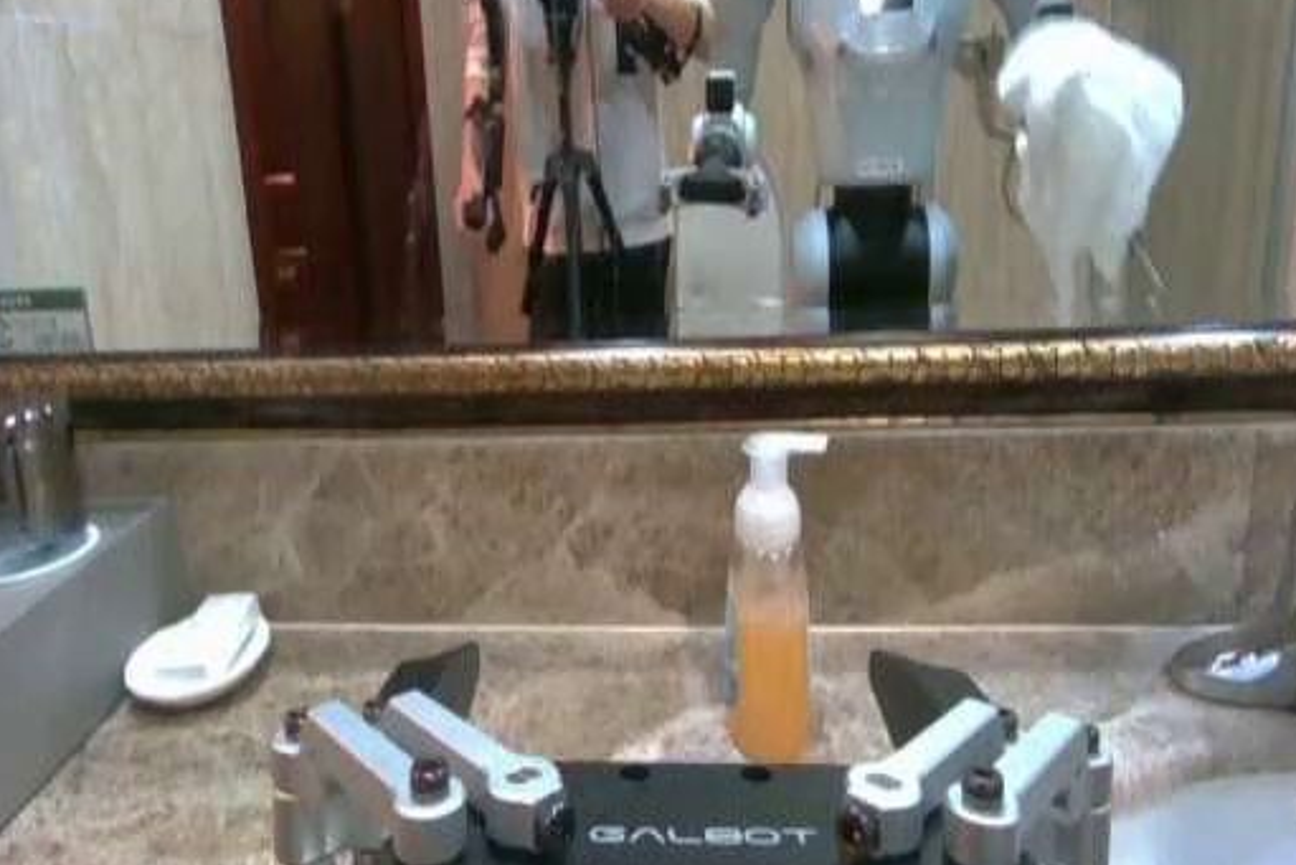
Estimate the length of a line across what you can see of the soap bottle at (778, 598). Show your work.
Real span ≈ 4.7 cm
Opposite edges: (729, 595), (808, 600)
Span in pixels = √((808 − 729)² + (600 − 595)²) = 79 px
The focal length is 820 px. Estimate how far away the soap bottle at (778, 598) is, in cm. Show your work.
Depth = focal length × real span / span in pixels = 820 × 4.7 / 79 = 48.8 cm
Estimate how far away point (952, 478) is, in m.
0.587
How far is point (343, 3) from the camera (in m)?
1.776
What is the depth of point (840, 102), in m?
1.182
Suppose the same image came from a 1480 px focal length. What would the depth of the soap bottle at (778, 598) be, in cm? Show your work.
Depth = focal length × real span / span in pixels = 1480 × 4.7 / 79 = 88.1 cm
